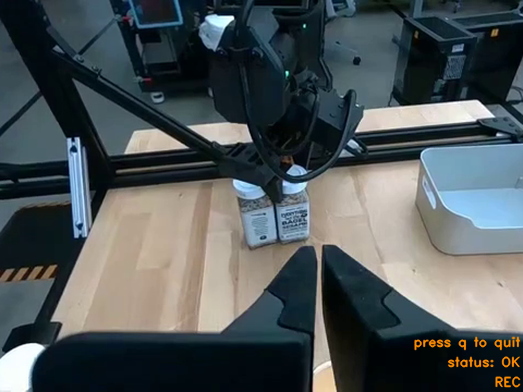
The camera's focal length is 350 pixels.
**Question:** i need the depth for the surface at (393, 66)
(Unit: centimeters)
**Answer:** 296.6

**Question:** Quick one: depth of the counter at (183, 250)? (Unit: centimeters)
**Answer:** 50.5

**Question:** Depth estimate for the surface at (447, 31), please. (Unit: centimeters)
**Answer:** 199.6

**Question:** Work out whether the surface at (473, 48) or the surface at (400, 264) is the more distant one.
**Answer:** surface at (473, 48)

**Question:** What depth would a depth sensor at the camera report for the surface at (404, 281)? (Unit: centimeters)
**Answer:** 42.7

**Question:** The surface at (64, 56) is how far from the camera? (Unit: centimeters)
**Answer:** 47.6

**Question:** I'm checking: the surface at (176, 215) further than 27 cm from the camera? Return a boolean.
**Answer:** true

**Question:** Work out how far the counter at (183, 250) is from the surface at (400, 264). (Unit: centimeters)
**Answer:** 29.5

